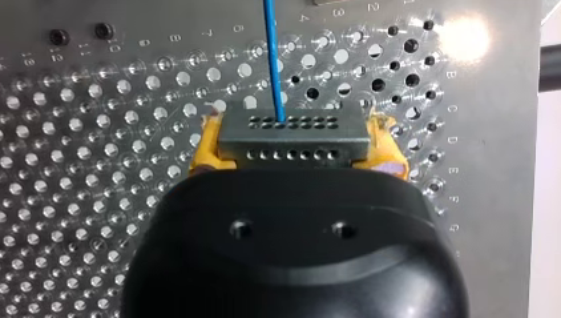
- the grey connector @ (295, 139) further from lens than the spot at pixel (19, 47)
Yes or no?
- no
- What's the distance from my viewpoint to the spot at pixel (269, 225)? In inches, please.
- around 3.1 in
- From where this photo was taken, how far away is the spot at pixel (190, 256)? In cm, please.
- around 7.4 cm
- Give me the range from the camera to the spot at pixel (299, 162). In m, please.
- around 0.124 m
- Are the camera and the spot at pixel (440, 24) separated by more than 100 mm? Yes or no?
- yes
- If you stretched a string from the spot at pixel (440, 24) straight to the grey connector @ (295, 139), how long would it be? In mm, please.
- around 160 mm
